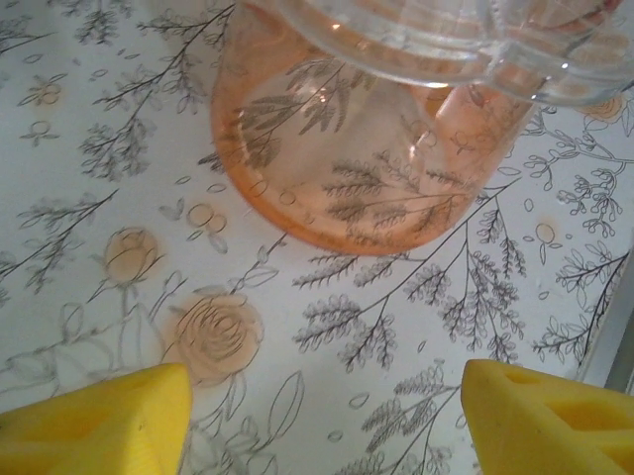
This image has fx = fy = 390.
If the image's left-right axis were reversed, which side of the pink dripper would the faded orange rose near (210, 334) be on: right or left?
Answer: right
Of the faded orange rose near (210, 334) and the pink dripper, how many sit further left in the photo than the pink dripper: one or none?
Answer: one
